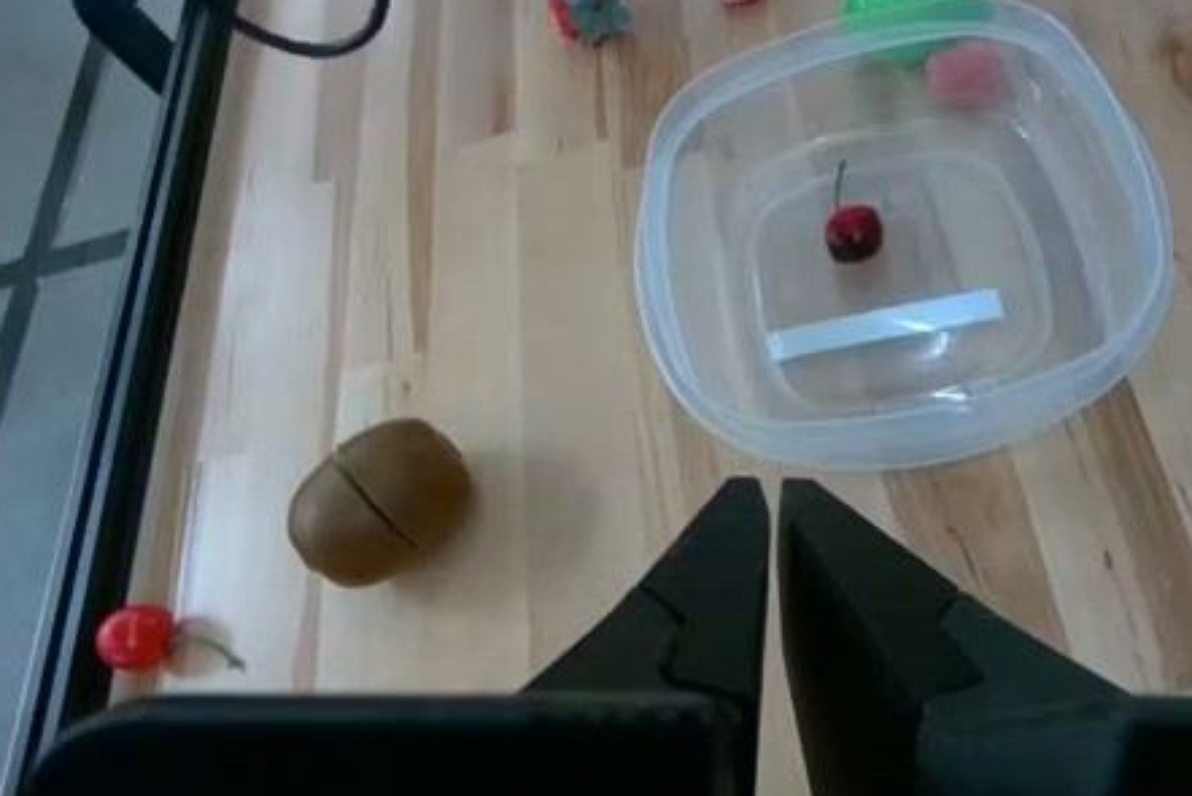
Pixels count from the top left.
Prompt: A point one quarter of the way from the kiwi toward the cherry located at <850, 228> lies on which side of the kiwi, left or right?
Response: Right.

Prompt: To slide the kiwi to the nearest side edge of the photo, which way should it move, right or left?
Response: Left.

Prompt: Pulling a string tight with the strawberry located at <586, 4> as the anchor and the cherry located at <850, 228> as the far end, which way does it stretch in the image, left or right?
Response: Right.

